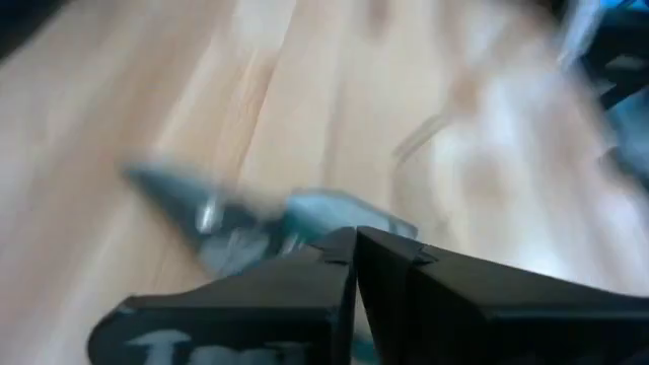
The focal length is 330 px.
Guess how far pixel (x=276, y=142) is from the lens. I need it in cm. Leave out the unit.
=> 19.2
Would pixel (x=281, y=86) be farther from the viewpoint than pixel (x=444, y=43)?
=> no
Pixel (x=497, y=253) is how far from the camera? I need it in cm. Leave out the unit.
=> 19.7
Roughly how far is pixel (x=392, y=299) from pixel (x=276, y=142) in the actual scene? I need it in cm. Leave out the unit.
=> 14.2
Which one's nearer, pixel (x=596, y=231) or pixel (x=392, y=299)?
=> pixel (x=392, y=299)
